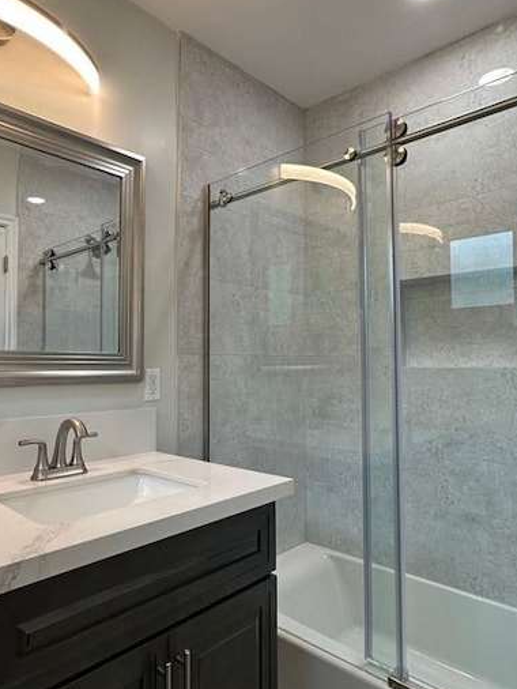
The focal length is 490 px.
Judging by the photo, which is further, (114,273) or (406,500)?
(406,500)

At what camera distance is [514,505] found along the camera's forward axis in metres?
1.88

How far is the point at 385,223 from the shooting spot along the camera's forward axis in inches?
71.1

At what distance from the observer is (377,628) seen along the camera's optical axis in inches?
63.5

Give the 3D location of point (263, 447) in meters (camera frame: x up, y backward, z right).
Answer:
(-0.43, -2.06, 0.01)

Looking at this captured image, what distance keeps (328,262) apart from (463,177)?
0.57m

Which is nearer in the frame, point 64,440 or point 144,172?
point 64,440

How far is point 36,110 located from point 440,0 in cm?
144

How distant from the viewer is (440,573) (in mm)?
1998

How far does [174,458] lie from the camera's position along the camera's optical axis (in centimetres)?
153

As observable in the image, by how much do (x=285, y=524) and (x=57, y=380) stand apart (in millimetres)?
1263

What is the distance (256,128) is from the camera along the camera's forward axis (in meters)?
2.19

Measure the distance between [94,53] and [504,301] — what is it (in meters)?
1.67

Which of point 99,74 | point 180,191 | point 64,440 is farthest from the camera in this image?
point 180,191

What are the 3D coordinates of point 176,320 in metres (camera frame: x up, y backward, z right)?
(0.09, -1.77, -0.31)

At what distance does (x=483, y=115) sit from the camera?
1.64 m

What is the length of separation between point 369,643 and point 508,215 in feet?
5.08

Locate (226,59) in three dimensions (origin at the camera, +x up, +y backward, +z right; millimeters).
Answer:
(1178, -2021, -145)

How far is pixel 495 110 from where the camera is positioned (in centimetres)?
164

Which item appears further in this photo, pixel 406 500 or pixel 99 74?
pixel 406 500

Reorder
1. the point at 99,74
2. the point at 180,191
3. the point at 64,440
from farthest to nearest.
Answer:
the point at 180,191, the point at 99,74, the point at 64,440

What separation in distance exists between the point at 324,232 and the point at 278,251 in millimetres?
202

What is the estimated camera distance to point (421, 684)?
1.41 meters
